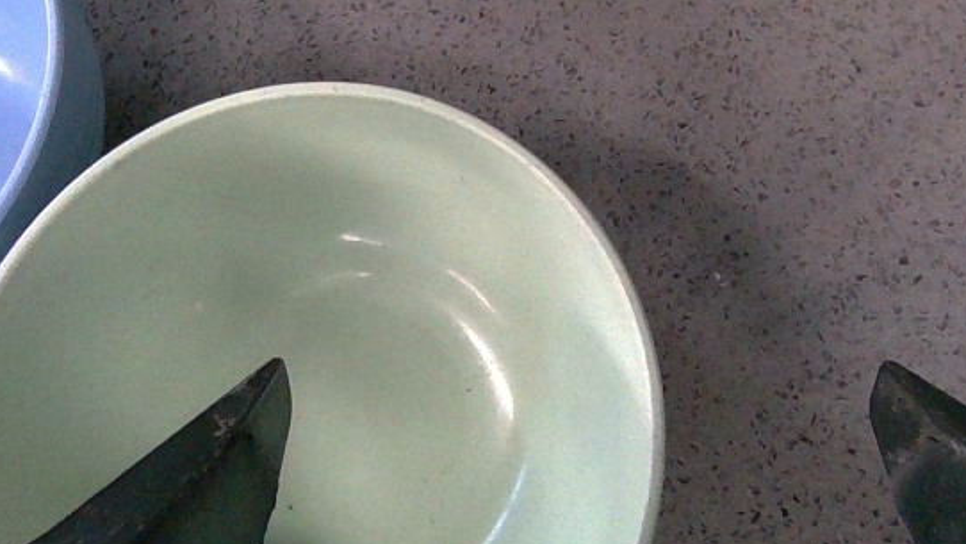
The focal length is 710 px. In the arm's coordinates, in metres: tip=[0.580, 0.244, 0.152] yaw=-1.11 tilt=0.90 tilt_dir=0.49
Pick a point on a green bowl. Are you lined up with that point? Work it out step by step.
Green bowl: pixel (353, 230)
Spot straight below the gripper: (548, 428)
Offset right in the picture ≈ -0.048 m
Offset up in the picture ≈ 0.046 m
Picture right, in the arm's axes = (cos(yaw), sin(yaw)) = (cos(-1.11), sin(-1.11)) = (0.445, -0.896)
Picture up, in the arm's axes = (-sin(yaw), cos(yaw)) = (0.896, 0.445)
Move = offset right × picture right + offset up × picture up = -0.048 × (0.445, -0.896) + 0.046 × (0.896, 0.445) = (0.020, 0.063) m
Goal = tip + move = (0.580, 0.244) + (0.020, 0.063) = (0.600, 0.307) m
Length of the move = √(0.020² + 0.063²) = 0.066 m
Lined up (within 0.02 m)? 0.066 ≥ 0.02, so no
